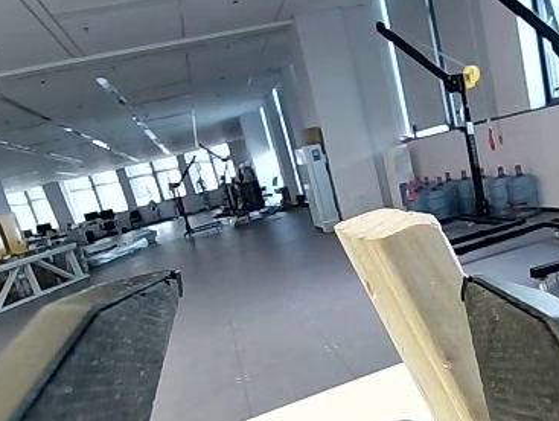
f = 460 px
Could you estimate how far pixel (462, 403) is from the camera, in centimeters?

Pixel (462, 403) sits about 10.7 cm away.

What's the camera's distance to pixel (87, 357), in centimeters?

Approximately 6.8 cm.

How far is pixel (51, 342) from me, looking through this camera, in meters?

Close to 0.066 m.

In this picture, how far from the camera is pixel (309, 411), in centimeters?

It's 47.6 cm away.

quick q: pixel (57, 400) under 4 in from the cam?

Yes

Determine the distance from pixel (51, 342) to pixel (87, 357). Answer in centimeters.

Straight line: 0.5 cm.

